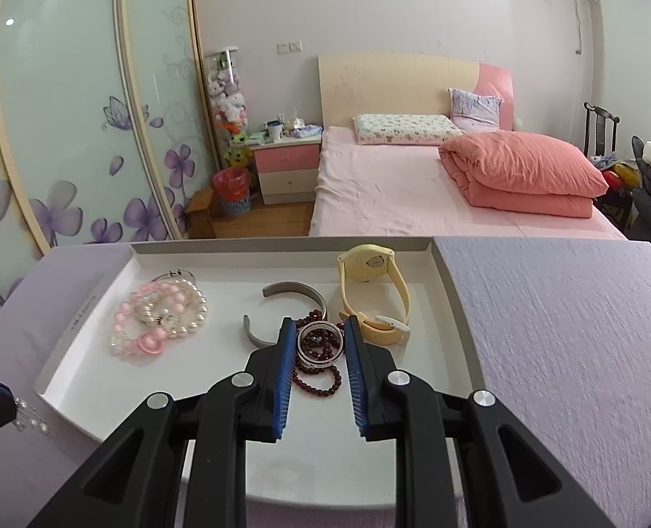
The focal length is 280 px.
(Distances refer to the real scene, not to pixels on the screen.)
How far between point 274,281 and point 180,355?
4.22 inches

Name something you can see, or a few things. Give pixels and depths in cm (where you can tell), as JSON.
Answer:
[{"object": "white tray", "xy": [450, 324], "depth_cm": 18.9}, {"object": "lilac cloth", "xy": [573, 346]}, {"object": "dark red bead bracelet", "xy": [321, 378]}, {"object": "silver ring", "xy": [317, 346]}]

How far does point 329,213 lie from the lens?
955 millimetres

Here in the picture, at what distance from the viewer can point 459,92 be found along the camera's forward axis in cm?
151.7

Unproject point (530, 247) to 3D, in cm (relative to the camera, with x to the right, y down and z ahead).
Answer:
(24.4, -1.8, 27.0)

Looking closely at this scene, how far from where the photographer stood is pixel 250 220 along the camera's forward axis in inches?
71.11

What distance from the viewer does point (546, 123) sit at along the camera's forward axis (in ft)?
5.460

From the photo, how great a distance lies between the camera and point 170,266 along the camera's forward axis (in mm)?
274

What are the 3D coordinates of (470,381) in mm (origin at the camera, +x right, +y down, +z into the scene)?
(89, 73, 146)

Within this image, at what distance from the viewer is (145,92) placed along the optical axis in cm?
108.5

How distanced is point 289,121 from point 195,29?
1.095m

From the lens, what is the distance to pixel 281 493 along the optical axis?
0.387 feet

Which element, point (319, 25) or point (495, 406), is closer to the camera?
point (495, 406)

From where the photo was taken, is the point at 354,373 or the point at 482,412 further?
the point at 354,373

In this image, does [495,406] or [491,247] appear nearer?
[495,406]

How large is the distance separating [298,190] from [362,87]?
0.868 metres

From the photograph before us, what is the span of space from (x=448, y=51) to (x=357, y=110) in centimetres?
86.3

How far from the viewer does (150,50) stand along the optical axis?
1016 millimetres
